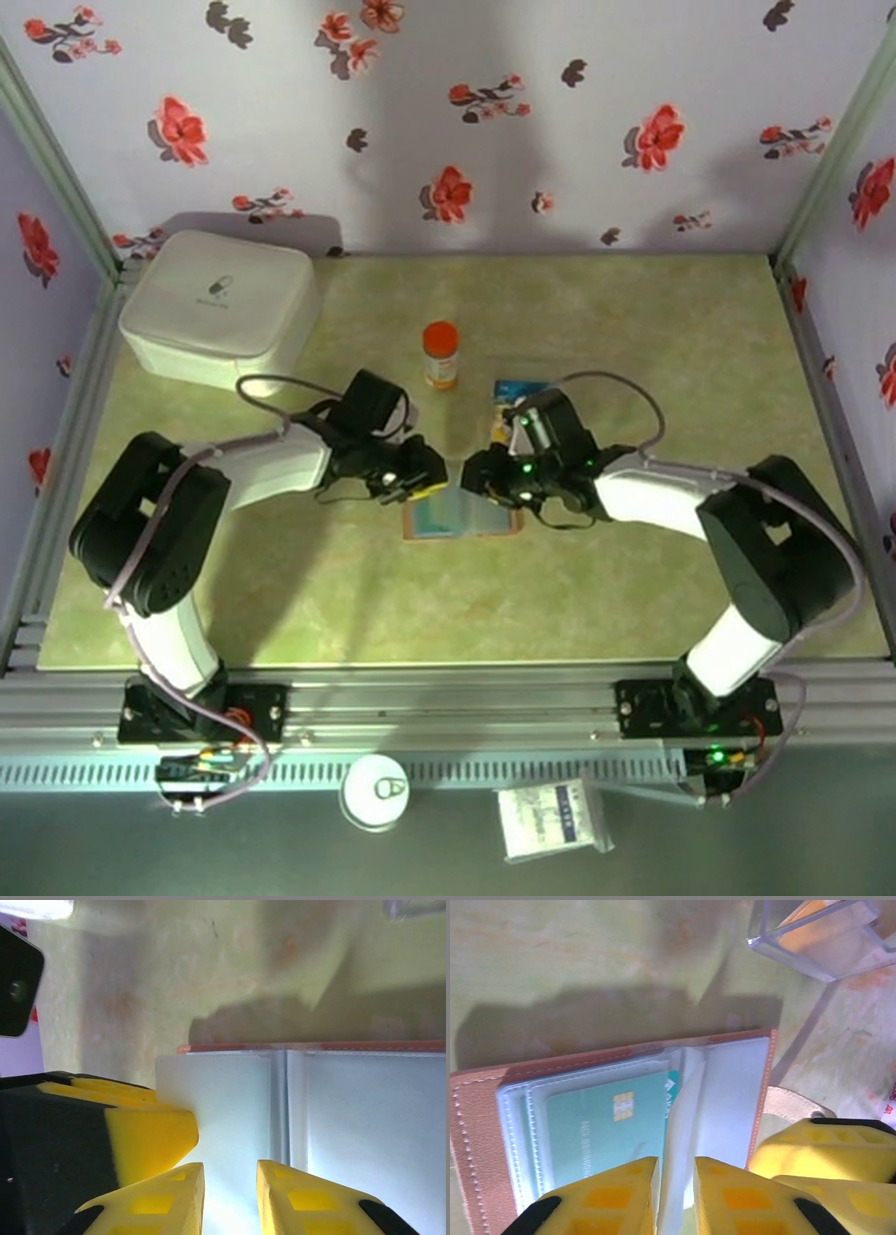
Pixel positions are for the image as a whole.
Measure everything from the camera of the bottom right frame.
Q1. Could you check if the surface at [865, 1070] is closer to the camera than 50 cm?
A1. yes

Q2. Which one is deeper in the image, the teal credit card at [603, 1130] or the pale sleeve leaf at [684, 1102]?
A2. the pale sleeve leaf

Q3. I'm checking: the surface at [696, 1059] further than 6 cm from the camera?
A3. yes

Q4. Is the surface at [545, 974] located more distant from the camera compared to the surface at [793, 1142]?
A4. no

Q5. Estimate the camera's range to the surface at [838, 1108]. (in centimetres)
A5. 32.3 cm

